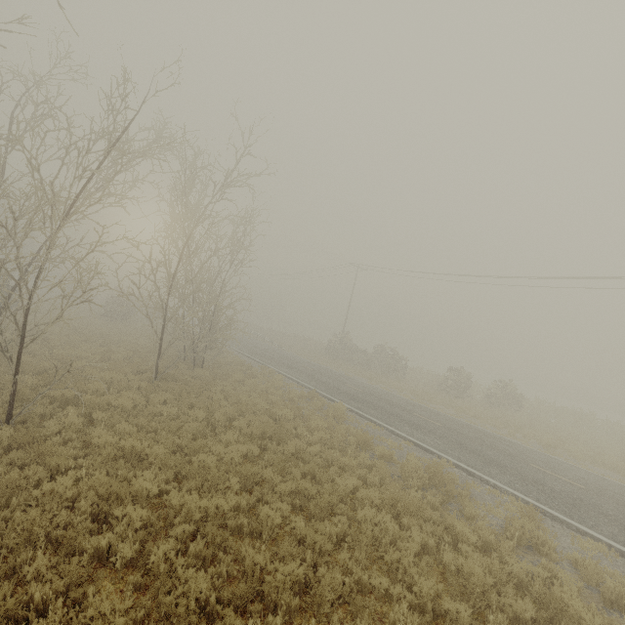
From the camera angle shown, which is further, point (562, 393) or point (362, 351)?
point (562, 393)

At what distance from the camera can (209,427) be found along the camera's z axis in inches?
432

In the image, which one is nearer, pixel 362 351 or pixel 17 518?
pixel 17 518

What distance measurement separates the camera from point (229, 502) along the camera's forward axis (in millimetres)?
6375

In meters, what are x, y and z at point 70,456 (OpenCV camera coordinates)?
(-5.76, 3.44, 7.45)

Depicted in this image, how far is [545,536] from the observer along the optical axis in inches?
299

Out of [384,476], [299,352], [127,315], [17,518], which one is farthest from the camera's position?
[299,352]

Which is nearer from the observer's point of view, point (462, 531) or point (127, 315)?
point (462, 531)

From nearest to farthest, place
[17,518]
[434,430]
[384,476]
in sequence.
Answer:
[17,518] → [384,476] → [434,430]

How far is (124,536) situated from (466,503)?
327 inches

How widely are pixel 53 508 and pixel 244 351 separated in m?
23.7

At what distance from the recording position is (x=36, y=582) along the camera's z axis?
4449mm

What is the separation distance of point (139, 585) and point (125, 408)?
699cm

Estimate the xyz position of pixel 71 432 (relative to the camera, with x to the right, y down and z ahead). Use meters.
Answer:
(-6.43, 3.19, 8.34)

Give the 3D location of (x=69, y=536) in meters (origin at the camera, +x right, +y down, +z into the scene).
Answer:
(-3.90, 3.60, 5.02)

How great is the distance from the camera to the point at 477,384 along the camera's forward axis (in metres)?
32.2

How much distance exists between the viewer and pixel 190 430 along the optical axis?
32.6 ft

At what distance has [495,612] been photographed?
5.35 m

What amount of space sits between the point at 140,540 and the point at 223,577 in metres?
1.63

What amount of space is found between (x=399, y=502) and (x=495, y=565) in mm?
2183

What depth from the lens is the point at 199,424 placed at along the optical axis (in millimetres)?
10203

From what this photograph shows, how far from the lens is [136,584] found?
4762 mm
